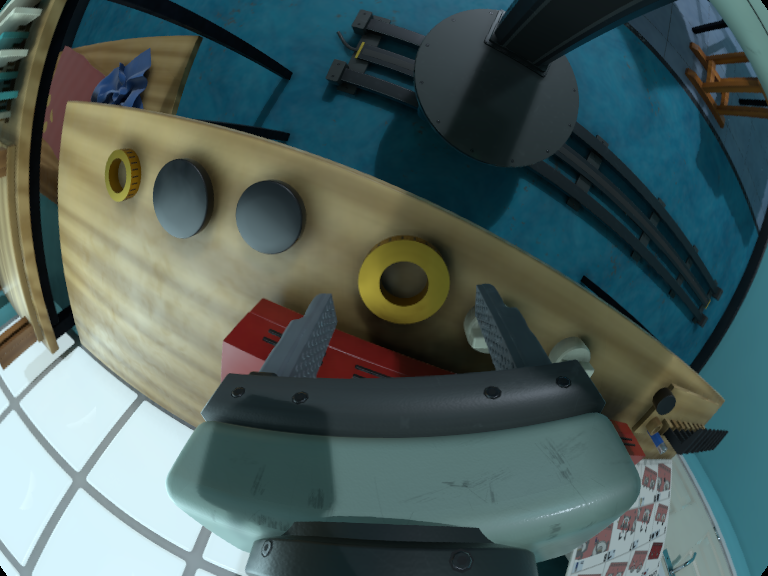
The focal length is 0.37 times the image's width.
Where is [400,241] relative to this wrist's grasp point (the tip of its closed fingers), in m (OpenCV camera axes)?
(-0.002, -0.038, 0.011)

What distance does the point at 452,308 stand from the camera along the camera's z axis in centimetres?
20.5

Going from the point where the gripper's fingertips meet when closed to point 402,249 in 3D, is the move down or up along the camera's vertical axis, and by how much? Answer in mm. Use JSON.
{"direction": "up", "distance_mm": 33}

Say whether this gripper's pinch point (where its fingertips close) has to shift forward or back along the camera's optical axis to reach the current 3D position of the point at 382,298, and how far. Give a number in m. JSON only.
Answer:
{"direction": "forward", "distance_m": 0.028}

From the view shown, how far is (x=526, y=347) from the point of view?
0.319 feet

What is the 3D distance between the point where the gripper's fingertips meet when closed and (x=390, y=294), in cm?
4.0

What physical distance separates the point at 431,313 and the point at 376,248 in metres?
0.06

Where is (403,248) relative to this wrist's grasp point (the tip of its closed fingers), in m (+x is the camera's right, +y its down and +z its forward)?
(0.000, -0.034, 0.012)

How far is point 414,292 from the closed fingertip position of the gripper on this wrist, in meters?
0.04

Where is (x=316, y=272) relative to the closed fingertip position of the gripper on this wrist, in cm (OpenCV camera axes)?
(-6.0, -2.0, 3.7)

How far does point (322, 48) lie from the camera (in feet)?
2.17

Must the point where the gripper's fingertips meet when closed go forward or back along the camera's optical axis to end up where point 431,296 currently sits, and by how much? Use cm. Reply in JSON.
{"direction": "forward", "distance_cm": 2.5}

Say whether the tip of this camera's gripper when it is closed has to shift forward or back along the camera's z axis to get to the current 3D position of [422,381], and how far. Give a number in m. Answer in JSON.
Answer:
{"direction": "back", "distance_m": 0.090}

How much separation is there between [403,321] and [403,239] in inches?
2.29

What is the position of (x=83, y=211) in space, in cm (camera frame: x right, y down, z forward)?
(-34.5, -8.8, 18.8)

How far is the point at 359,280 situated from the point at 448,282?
5.8 centimetres

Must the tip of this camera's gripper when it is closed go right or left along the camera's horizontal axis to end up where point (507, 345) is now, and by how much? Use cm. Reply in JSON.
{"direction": "right", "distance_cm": 3.6}

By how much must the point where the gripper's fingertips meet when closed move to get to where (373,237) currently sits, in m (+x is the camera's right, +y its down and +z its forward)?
(-0.019, -0.043, 0.024)

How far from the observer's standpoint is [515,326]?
0.365 feet

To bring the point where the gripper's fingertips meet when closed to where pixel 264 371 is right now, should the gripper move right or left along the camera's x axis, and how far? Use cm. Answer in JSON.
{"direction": "left", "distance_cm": 5.8}
